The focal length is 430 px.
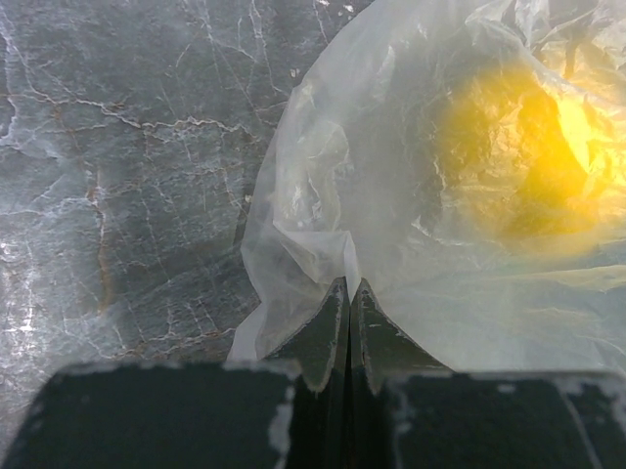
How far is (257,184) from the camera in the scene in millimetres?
149

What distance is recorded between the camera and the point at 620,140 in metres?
0.17

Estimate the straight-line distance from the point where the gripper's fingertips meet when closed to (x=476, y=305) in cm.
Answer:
5.6

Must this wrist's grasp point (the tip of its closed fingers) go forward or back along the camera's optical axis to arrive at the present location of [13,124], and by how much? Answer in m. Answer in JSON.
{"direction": "back", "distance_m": 0.028}

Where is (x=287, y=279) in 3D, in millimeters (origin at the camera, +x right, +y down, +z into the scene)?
(-8, 16, 146)

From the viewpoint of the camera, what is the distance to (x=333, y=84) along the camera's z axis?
0.493 ft

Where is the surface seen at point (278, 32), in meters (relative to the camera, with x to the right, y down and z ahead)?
(-0.012, -0.069, 0.147)

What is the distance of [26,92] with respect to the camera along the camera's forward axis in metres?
0.12

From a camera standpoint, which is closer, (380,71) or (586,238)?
(380,71)

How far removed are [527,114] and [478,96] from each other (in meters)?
0.02

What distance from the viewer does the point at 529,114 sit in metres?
0.17

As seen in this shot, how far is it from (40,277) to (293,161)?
0.08 metres

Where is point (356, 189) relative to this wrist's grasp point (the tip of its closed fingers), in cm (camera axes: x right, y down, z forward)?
(0.2, -3.5, 0.3)

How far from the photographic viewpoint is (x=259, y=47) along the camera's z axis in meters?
0.14

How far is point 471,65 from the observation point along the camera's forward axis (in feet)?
0.52

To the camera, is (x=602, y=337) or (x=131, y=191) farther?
(x=602, y=337)

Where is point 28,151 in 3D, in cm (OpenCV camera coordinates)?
(-7.7, -2.2, 12.3)

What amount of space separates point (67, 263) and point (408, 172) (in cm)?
11.4

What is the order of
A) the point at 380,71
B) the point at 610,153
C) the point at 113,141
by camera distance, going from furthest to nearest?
the point at 610,153 > the point at 380,71 > the point at 113,141

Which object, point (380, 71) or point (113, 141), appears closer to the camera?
point (113, 141)

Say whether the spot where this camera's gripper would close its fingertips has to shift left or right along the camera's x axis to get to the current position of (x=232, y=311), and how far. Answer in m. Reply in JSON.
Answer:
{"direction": "left", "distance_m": 0.041}

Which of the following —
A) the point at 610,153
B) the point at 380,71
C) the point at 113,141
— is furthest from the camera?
the point at 610,153

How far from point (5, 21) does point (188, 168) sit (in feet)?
0.19

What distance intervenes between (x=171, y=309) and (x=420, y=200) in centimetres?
9.5

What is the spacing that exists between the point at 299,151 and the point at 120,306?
7.5 centimetres

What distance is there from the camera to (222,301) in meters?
0.15

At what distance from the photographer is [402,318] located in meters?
0.16
